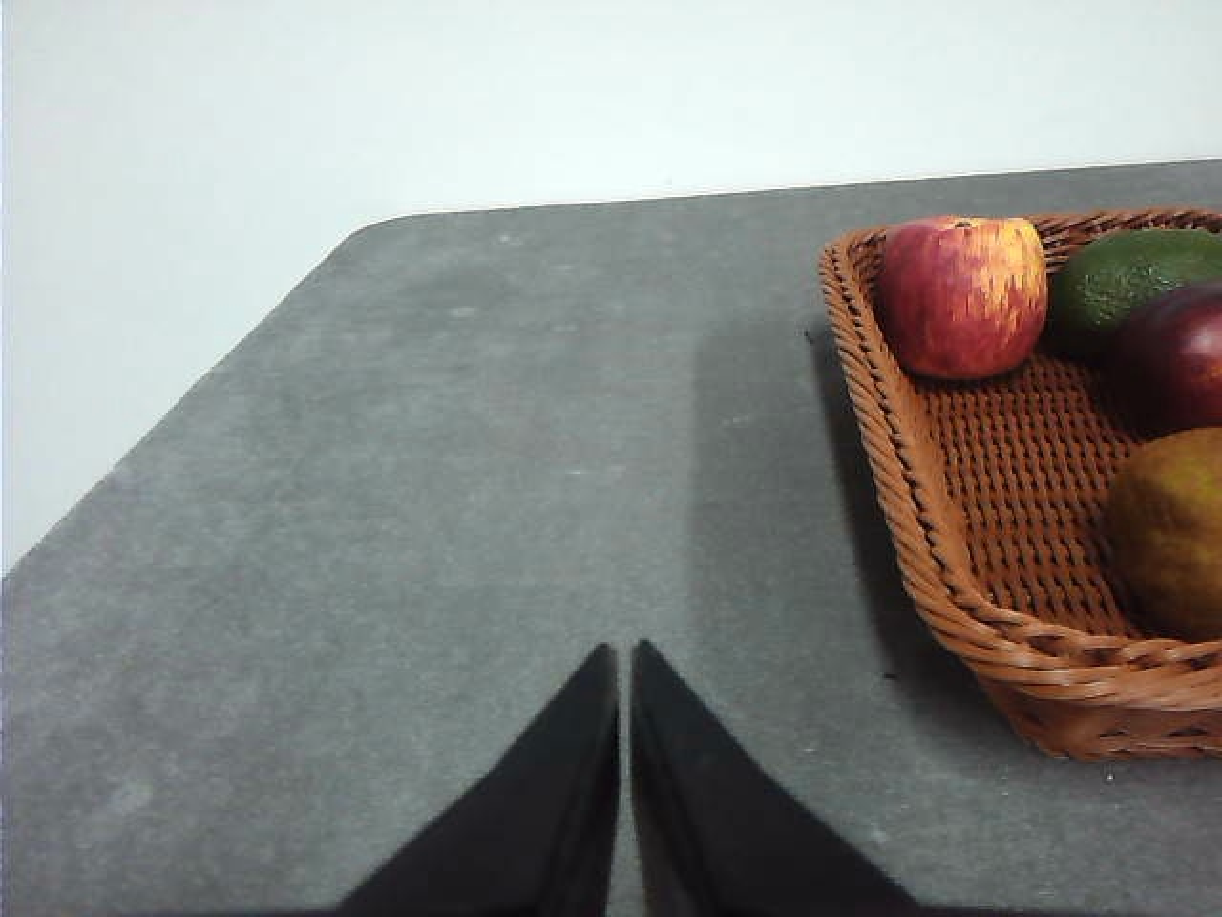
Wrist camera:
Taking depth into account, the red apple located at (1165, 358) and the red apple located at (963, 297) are 7.6 centimetres apart.
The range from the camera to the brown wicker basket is 32.3 centimetres.
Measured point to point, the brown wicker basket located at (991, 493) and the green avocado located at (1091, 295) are 11.5 centimetres apart.
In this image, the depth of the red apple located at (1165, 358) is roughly 32.0 centimetres.
